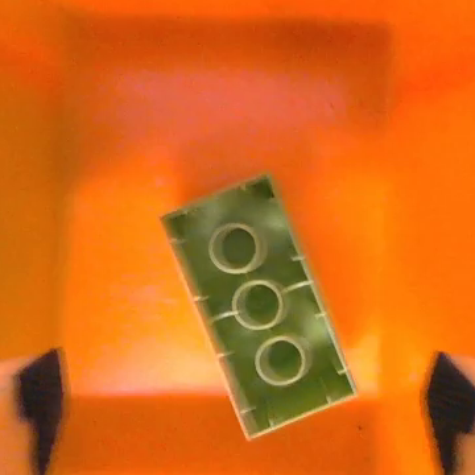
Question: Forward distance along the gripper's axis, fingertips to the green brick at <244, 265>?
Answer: The gripper's remaining advance to be level with the green brick at <244, 265> is 39 mm.

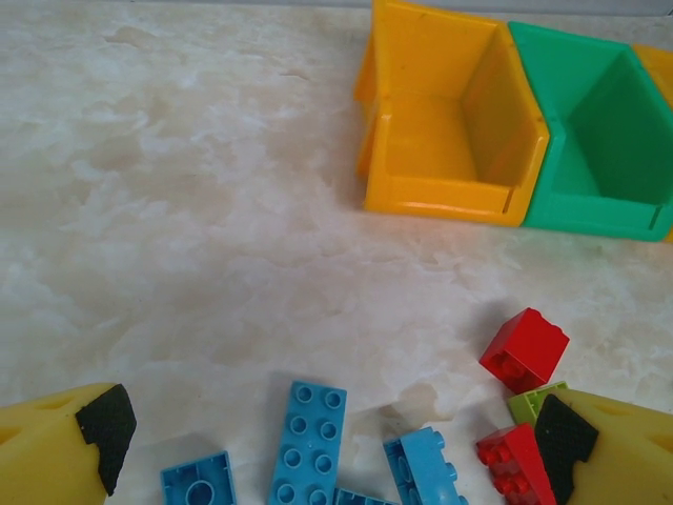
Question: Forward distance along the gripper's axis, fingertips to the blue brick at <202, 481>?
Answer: The gripper's remaining advance to be level with the blue brick at <202, 481> is 59 mm.

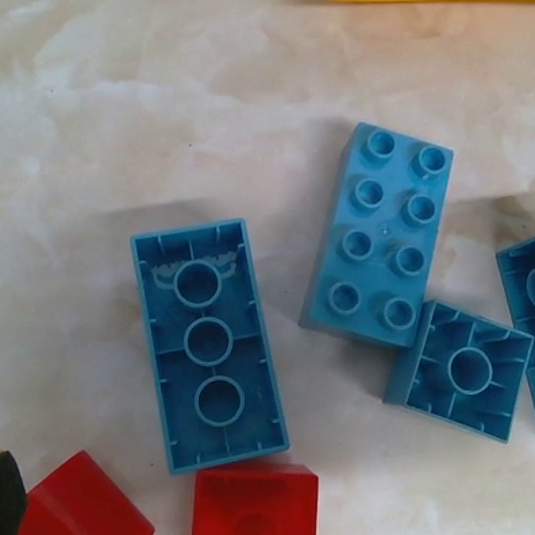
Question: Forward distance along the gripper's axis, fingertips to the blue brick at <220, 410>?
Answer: The gripper's remaining advance to be level with the blue brick at <220, 410> is 45 mm.

